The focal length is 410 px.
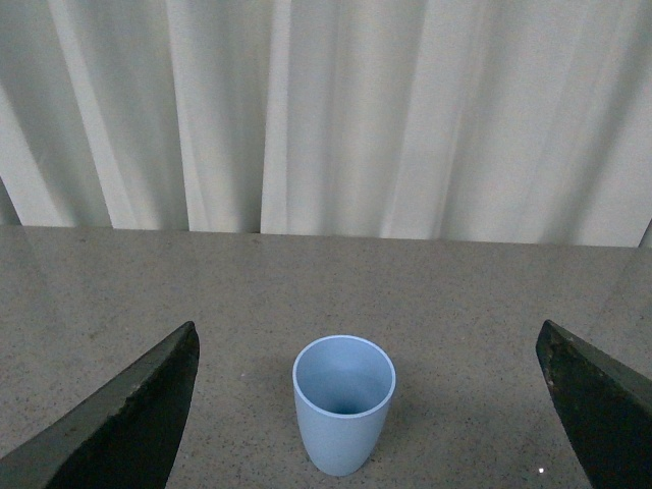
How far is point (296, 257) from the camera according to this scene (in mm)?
645

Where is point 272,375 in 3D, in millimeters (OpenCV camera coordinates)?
(-57, 133, 434)

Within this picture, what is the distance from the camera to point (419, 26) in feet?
1.750

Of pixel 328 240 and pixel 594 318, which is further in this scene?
pixel 328 240

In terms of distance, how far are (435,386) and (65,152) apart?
662 millimetres

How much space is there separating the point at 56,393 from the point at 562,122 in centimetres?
71.6

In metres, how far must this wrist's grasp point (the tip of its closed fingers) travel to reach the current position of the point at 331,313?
0.428

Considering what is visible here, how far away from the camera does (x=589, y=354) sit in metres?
0.085

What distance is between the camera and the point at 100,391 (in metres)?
0.073

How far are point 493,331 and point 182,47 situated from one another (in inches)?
21.20

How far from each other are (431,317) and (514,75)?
1.133 feet

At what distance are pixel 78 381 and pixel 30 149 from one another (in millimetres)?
410

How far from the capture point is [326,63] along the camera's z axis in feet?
1.826

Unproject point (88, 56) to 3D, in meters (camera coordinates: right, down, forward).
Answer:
(-0.316, -0.258, 0.536)

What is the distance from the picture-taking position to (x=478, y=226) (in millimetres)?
684

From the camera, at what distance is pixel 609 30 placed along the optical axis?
51.5cm

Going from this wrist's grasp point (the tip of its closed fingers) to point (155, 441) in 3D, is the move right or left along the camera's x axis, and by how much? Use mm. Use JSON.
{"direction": "left", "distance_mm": 42}

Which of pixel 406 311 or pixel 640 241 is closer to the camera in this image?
pixel 406 311

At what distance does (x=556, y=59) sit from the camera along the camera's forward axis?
530 mm

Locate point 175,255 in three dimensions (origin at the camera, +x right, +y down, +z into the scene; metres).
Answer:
(-0.238, 0.007, 0.645)

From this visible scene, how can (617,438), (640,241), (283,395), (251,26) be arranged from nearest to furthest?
1. (617,438)
2. (283,395)
3. (251,26)
4. (640,241)

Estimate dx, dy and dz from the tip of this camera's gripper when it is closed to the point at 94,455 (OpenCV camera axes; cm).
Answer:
(-4.4, 1.0, -4.0)

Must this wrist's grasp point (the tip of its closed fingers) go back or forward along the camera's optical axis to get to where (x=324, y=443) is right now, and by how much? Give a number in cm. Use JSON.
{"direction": "forward", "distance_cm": 20.2}

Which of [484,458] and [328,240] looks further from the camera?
[328,240]

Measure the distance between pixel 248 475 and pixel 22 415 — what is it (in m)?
0.231

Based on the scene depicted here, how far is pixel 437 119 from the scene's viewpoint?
588 millimetres

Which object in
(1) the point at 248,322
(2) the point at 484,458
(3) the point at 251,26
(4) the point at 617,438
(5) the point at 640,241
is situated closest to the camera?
(4) the point at 617,438
